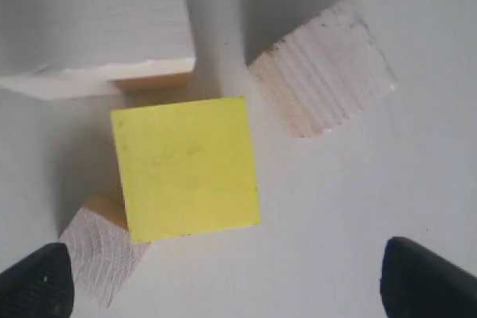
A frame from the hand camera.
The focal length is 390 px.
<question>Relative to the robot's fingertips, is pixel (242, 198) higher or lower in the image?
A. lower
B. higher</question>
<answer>B.</answer>
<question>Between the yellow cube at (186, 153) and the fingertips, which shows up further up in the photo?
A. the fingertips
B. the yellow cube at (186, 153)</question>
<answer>B.</answer>
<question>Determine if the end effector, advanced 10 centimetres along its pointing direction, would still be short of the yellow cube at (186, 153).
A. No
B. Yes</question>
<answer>A.</answer>
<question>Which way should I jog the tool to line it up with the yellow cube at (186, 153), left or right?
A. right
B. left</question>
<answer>B.</answer>
